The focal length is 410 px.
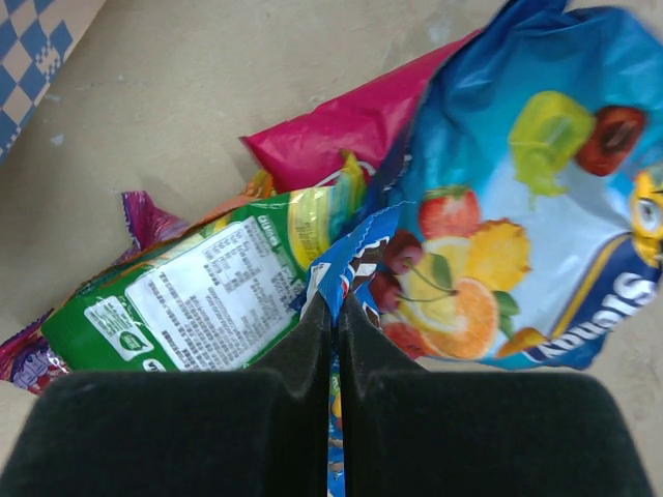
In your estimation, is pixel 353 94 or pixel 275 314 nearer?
pixel 275 314

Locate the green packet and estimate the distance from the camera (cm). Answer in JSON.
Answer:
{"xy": [208, 295], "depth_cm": 17.9}

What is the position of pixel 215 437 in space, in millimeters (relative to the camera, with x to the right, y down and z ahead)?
(-9, 14, 31)

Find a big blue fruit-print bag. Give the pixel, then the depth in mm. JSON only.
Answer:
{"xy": [518, 198], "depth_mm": 172}

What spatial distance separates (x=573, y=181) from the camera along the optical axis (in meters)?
0.168

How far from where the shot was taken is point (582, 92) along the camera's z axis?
0.149m

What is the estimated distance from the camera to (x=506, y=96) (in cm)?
15.4

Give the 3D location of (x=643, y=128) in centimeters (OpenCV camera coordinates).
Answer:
(11.0, -4.5, 14.5)

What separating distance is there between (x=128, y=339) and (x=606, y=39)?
0.694 feet

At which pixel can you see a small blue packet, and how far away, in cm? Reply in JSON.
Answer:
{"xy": [352, 271], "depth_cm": 15.5}

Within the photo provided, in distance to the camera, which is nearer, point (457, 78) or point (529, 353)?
point (457, 78)

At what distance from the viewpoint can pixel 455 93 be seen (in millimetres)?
150

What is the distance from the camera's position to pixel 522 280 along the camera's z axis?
0.600 ft

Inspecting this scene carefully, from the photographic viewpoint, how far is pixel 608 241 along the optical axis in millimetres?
174

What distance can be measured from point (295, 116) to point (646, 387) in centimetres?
40.7

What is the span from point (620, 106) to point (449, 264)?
0.084 m

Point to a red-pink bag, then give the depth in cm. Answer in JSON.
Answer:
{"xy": [332, 140], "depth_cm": 21.8}

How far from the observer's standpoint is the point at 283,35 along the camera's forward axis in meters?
0.239

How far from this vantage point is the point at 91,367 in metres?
0.171

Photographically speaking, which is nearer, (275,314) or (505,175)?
(505,175)

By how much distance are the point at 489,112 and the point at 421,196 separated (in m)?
0.041
